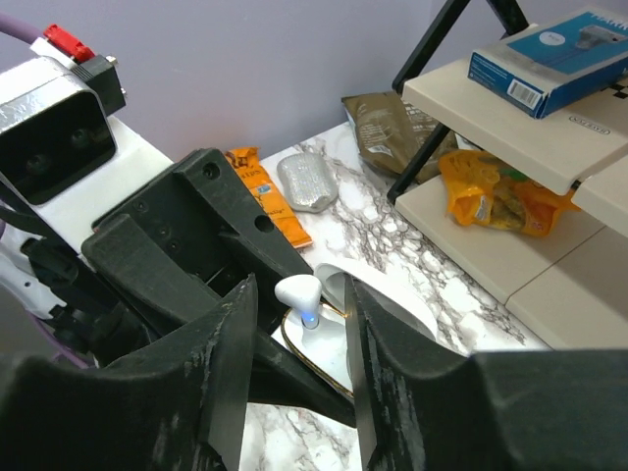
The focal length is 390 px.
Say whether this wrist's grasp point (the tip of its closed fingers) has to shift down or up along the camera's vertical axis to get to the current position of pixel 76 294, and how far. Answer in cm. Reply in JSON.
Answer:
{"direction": "down", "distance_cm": 2.2}

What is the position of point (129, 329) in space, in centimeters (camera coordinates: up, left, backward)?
(-11.9, 24.5, -49.9)

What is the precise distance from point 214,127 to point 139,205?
604 millimetres

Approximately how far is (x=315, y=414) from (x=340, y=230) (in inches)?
11.47

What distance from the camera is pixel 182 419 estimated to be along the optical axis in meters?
0.064

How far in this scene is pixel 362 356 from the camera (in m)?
0.087

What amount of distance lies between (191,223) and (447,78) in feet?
1.369

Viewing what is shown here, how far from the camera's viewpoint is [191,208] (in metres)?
0.177

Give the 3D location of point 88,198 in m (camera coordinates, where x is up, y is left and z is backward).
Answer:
(0.017, 0.098, -0.164)

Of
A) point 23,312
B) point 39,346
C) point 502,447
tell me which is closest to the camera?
point 502,447

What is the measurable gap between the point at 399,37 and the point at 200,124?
458 mm

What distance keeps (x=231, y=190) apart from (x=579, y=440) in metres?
0.158

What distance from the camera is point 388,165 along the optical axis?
0.659 metres

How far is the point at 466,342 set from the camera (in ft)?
1.635

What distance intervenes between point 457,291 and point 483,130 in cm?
23.7

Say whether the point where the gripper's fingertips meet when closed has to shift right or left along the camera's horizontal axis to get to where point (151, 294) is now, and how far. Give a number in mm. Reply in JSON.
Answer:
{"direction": "left", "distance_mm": 58}

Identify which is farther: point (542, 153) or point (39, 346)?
point (39, 346)

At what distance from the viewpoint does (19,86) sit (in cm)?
12.8

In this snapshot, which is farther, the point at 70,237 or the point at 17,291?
the point at 17,291

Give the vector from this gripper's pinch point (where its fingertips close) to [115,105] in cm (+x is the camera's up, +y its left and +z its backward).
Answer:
(7.6, 7.9, -1.3)

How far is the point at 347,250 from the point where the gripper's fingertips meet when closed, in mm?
468

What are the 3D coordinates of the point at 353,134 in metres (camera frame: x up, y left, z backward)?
(0.213, -0.077, -0.800)

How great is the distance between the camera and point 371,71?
2.716 feet

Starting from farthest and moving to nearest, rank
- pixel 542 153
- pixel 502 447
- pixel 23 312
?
1. pixel 23 312
2. pixel 542 153
3. pixel 502 447

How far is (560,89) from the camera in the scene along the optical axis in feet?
1.293

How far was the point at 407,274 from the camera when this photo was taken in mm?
573

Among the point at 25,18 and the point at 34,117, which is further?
the point at 25,18
